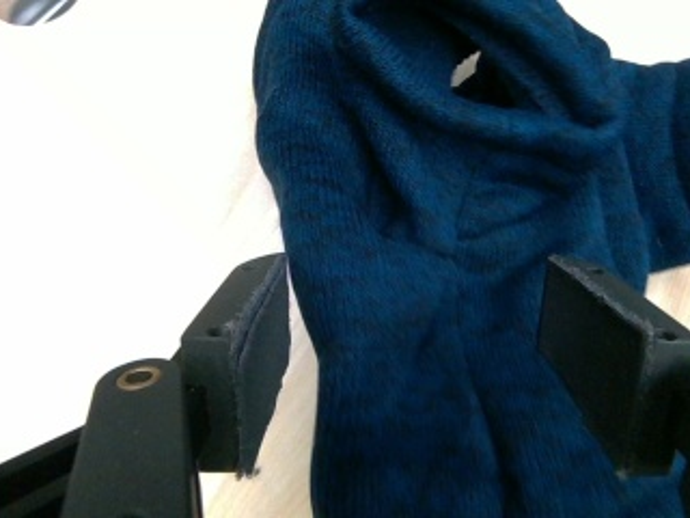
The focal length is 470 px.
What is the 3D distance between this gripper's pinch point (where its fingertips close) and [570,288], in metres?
0.036

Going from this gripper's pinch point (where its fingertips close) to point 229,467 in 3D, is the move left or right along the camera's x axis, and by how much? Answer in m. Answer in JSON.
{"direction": "left", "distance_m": 0.035}

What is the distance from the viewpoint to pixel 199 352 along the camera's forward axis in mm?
71

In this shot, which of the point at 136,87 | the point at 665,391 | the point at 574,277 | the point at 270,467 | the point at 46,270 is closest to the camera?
the point at 665,391

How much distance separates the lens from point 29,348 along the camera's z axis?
0.202 meters

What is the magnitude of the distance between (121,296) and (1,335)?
50 millimetres

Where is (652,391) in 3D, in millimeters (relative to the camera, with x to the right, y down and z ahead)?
(47, 20, 69)

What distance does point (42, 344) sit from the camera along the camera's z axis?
20.2 cm

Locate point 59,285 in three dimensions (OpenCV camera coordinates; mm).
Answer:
(-123, 12, 209)

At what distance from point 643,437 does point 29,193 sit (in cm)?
25.2

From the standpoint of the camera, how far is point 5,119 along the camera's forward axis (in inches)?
9.30

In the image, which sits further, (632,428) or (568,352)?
(568,352)

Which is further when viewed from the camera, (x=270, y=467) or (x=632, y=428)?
(x=270, y=467)

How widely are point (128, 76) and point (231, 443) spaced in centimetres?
22.6

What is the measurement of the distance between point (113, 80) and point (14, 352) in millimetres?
136

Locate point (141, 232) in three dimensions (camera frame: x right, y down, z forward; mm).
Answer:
(-91, -12, 216)

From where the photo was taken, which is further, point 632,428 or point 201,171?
point 201,171

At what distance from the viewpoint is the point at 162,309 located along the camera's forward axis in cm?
20.5

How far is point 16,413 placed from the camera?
0.194 meters

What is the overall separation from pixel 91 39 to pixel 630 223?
10.84 inches

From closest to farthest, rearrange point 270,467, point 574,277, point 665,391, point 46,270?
point 665,391, point 574,277, point 270,467, point 46,270

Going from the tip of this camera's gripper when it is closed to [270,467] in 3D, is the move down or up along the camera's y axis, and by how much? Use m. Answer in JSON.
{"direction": "down", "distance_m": 0.074}

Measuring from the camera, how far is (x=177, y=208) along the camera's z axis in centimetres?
22.0

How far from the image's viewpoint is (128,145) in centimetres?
23.0

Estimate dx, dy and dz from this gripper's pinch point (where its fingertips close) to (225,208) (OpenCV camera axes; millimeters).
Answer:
(-72, -31, 106)

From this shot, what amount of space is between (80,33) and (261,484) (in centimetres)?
24.0

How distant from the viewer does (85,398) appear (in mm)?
195
